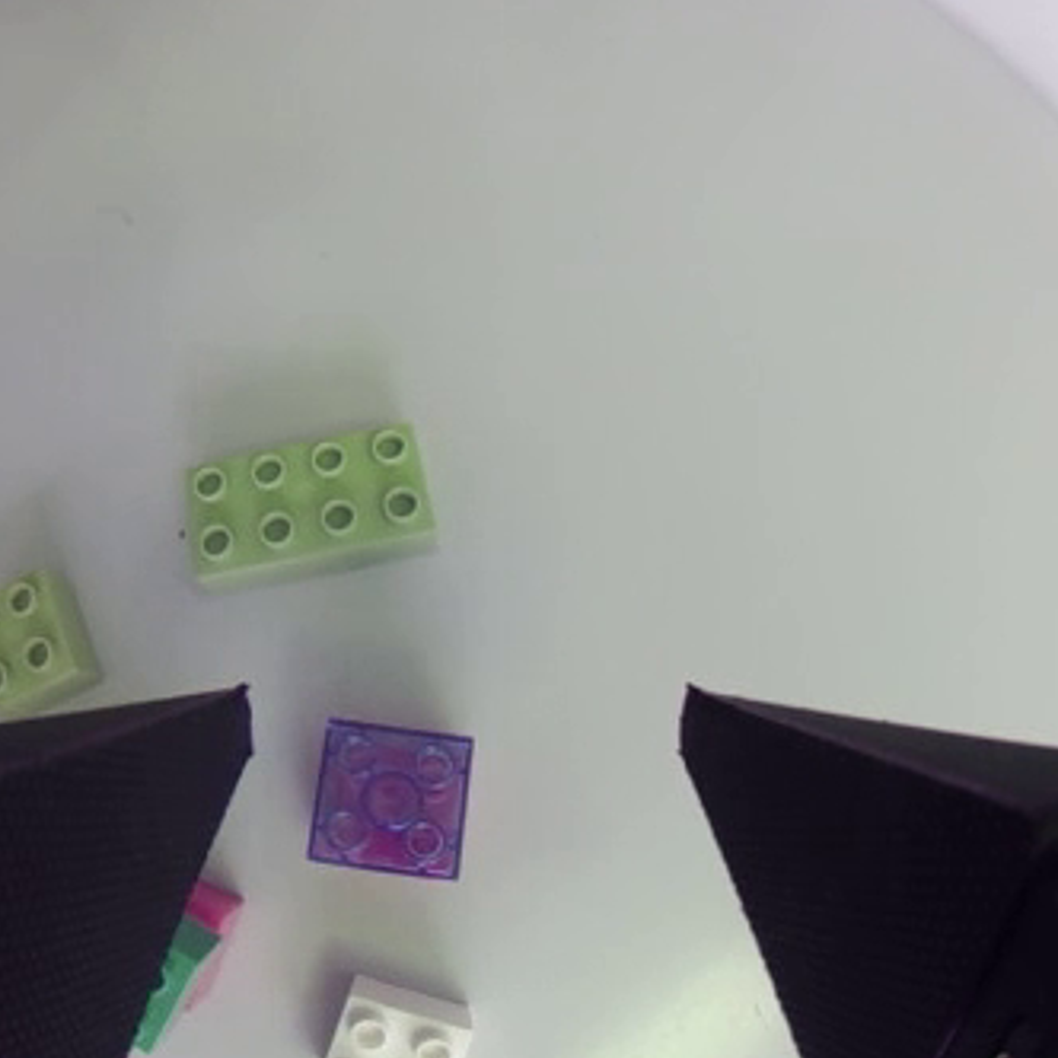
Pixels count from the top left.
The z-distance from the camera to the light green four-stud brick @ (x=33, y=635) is 0.16 metres.
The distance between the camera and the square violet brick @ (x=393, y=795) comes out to 0.14 metres.
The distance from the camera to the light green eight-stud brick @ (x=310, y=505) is 0.18 metres.
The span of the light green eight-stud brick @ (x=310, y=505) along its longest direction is 0.06 metres.
